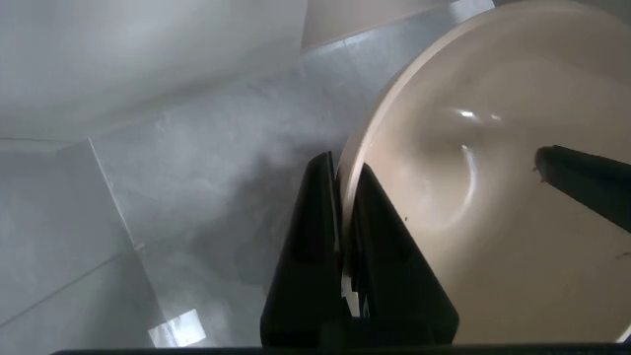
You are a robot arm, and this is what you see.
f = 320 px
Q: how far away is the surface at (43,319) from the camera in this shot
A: I'd estimate 40.2 centimetres.
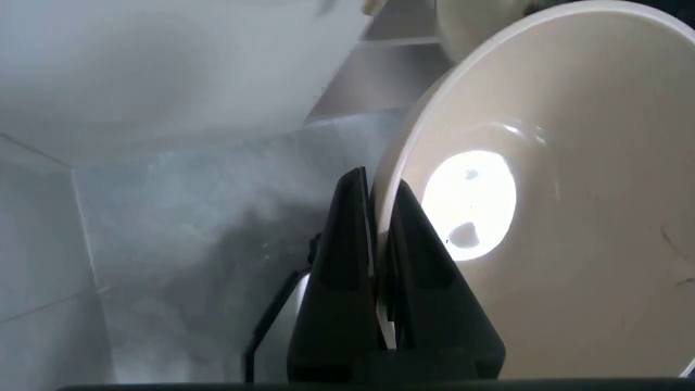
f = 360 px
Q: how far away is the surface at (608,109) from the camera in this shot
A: I'd estimate 13.6 centimetres.
